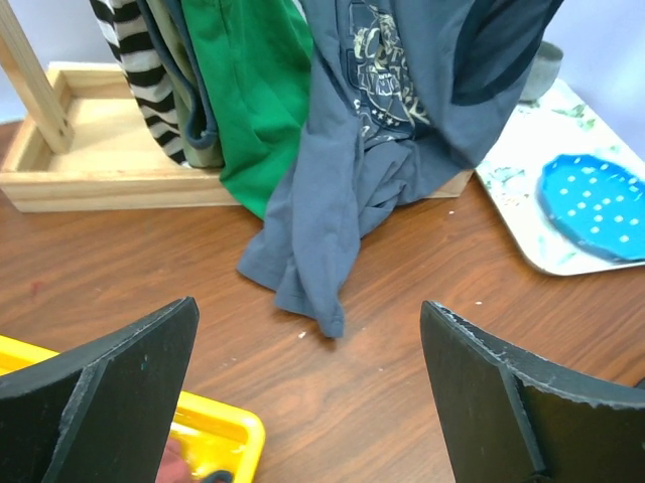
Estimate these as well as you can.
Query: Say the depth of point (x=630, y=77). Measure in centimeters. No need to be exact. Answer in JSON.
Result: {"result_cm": 67}
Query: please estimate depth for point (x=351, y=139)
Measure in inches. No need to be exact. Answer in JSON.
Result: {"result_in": 17}
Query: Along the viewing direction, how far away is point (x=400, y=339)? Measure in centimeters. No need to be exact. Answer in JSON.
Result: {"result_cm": 42}
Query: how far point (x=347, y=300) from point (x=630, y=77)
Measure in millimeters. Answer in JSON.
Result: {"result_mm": 651}
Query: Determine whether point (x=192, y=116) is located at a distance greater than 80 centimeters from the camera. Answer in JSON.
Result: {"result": false}
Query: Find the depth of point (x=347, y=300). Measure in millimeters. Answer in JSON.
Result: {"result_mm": 445}
